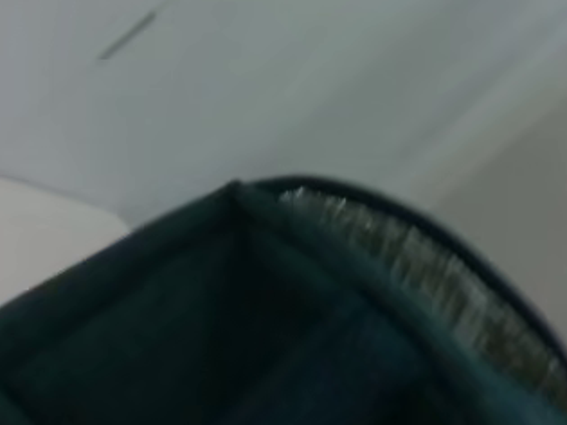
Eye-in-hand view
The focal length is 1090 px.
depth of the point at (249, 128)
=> approx. 869 mm
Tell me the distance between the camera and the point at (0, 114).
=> approx. 614 mm
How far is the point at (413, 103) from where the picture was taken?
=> approx. 1109 mm
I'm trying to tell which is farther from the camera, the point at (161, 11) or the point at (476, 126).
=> the point at (476, 126)
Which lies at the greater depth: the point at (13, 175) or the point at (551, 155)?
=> the point at (551, 155)
